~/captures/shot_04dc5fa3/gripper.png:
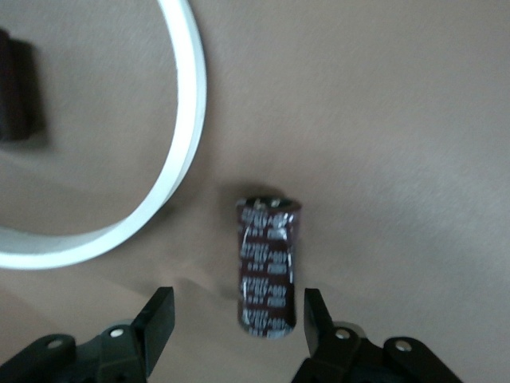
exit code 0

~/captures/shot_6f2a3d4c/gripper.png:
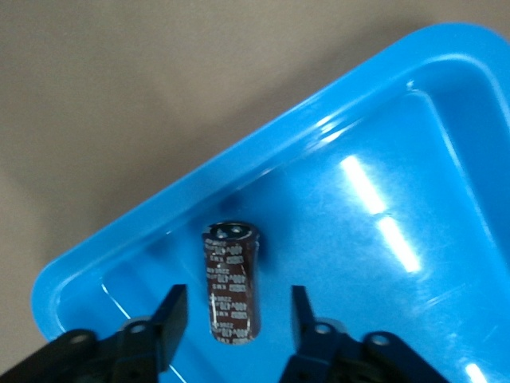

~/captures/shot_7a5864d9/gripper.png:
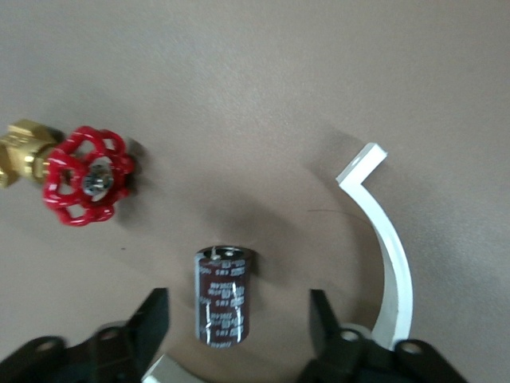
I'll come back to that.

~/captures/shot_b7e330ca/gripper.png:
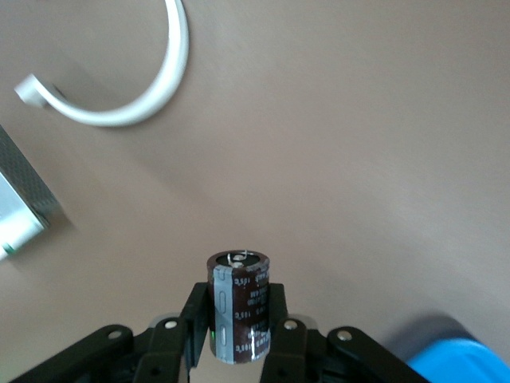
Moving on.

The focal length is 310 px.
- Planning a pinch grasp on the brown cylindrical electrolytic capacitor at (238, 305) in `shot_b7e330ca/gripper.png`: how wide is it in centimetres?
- 3 cm
